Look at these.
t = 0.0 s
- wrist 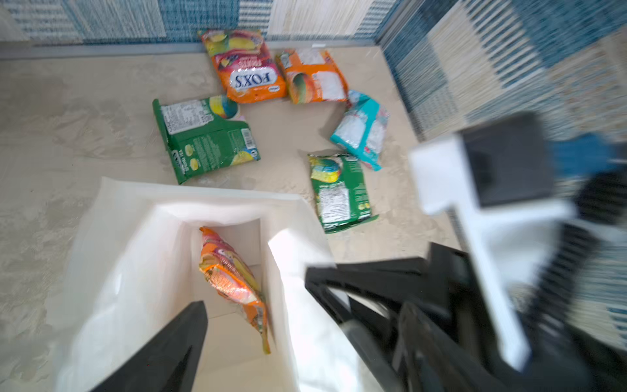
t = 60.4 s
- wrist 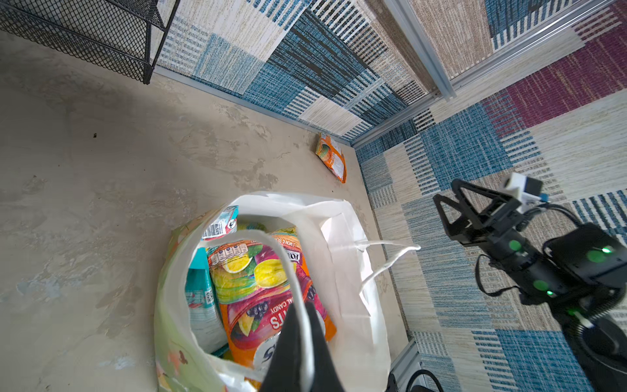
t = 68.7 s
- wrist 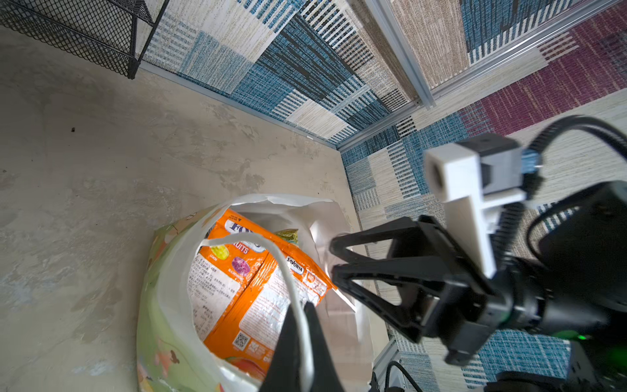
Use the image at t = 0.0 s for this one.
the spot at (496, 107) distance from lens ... 462 mm
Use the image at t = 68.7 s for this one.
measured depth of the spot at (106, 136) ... 344 mm
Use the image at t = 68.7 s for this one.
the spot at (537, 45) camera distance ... 619 mm
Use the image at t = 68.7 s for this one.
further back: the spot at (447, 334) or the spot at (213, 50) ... The spot at (213, 50)
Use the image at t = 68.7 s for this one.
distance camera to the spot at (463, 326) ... 154 mm
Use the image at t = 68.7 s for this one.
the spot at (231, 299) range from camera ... 200 mm
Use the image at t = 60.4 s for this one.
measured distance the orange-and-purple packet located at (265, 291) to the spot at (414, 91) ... 792 mm
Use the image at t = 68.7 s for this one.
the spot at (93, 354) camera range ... 262 mm
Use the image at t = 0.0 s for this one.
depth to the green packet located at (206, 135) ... 378 mm
